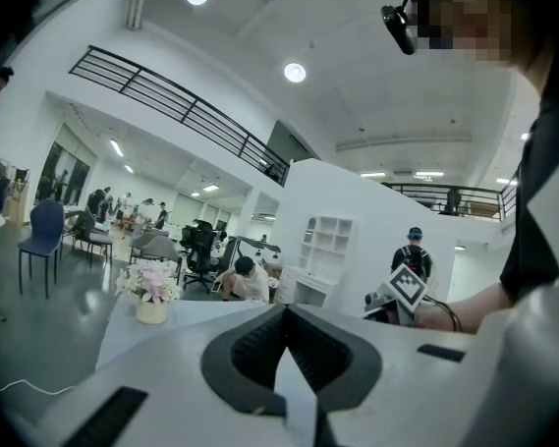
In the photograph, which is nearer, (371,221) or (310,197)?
(371,221)

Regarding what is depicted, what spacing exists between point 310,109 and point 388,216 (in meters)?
4.722

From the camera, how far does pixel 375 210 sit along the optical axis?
7.756ft

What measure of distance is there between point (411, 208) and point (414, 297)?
8.841 feet

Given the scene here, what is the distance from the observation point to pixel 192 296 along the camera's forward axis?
189.0cm

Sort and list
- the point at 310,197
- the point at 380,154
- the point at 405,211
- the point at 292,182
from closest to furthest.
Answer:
the point at 405,211 → the point at 310,197 → the point at 292,182 → the point at 380,154

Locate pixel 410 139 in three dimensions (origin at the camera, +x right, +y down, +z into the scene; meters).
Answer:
(4.602, -3.040, 3.811)

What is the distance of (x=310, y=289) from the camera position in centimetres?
274.1

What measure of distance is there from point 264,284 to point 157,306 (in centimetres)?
153.0

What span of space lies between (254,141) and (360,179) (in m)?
2.806

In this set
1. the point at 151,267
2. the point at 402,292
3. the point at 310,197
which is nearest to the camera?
the point at 402,292

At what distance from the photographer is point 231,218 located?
706.6 centimetres

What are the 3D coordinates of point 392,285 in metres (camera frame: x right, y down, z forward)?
(0.186, 0.101, 0.195)

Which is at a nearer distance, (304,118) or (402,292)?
(402,292)

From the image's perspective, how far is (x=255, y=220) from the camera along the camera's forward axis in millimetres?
7636

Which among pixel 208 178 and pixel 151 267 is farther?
pixel 208 178

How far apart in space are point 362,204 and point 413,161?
4856 mm

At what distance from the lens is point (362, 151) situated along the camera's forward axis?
5.381 m

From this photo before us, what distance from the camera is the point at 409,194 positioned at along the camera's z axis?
3.329 m

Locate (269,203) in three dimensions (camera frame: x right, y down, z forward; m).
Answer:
(-0.317, -0.635, 4.721)

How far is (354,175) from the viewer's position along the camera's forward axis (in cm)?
282.6

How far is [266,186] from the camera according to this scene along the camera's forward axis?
385.6cm

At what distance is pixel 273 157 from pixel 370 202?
3.220 m
